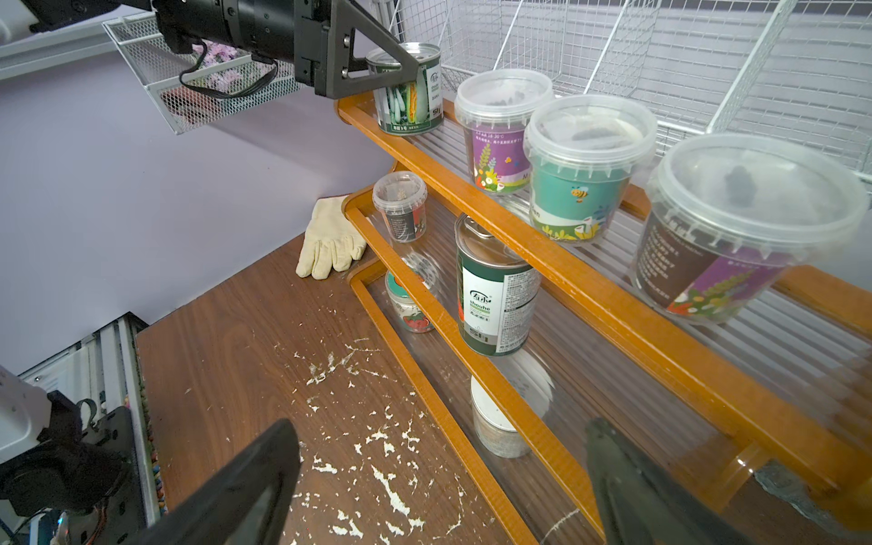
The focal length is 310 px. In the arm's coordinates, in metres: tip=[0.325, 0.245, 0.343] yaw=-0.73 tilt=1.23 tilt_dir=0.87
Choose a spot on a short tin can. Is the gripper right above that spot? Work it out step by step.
Short tin can: pixel (497, 280)
Where the gripper would land: (470, 540)
Gap right in the image ≈ 0.036 m
Gap up in the image ≈ 0.118 m
Image right, in the arm's axes = (cos(yaw), sin(yaw)) = (cos(-0.73), sin(-0.73)) = (0.745, -0.667)
Image up, in the arm's axes = (-sin(yaw), cos(yaw)) = (0.667, 0.745)
Move = gap right * image right + gap up * image up = 0.036 * (0.745, -0.667) + 0.118 * (0.667, 0.745) = (0.106, 0.064) m
New position = tip + move = (0.325, 0.245) + (0.106, 0.064) = (0.431, 0.309) m
Length of the move = sqrt(0.106^2 + 0.064^2) = 0.124 m
Lined up (within 0.02 m)? 0.124 >= 0.02, so no
